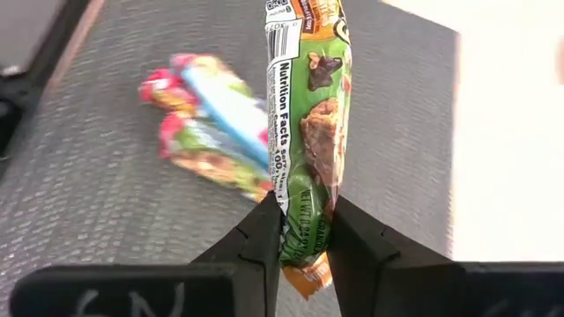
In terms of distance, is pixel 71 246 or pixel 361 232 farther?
pixel 71 246

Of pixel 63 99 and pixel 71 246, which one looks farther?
pixel 63 99

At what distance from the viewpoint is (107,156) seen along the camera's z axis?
210 millimetres

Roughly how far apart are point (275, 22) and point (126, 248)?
0.182 meters

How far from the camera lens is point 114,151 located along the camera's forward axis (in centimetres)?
21.2

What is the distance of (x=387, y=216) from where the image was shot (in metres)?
0.251

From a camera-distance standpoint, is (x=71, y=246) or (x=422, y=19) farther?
(x=422, y=19)

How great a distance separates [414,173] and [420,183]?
0.037 feet

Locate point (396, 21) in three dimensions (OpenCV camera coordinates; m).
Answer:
(0.128, -0.149, 0.314)

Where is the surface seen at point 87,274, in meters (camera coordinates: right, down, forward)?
(-0.023, 0.014, 0.034)

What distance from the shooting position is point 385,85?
0.288 m

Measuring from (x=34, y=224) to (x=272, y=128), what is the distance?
19.5 cm

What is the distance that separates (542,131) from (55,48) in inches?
19.26

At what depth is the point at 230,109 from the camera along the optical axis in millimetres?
201

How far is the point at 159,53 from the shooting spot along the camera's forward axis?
24.0 centimetres

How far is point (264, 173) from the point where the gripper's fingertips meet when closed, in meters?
0.103

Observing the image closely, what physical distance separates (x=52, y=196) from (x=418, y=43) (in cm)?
36.4

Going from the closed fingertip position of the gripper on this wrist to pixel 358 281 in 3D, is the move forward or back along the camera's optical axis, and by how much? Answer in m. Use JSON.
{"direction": "back", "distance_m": 0.037}

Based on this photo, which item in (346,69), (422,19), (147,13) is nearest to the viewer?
(346,69)

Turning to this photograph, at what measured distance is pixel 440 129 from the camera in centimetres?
29.0

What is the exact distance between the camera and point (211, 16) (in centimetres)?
26.1

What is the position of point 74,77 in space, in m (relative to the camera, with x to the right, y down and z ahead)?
(-0.158, -0.060, 0.219)

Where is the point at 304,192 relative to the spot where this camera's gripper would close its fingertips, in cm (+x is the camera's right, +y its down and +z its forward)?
(-0.3, -0.8, -2.4)

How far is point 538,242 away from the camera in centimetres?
28.4

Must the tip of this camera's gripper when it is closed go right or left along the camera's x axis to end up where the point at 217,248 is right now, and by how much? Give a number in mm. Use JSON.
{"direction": "left", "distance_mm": 25}

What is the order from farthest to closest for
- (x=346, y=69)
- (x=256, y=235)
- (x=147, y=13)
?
(x=147, y=13) → (x=346, y=69) → (x=256, y=235)

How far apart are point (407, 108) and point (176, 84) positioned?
0.218m
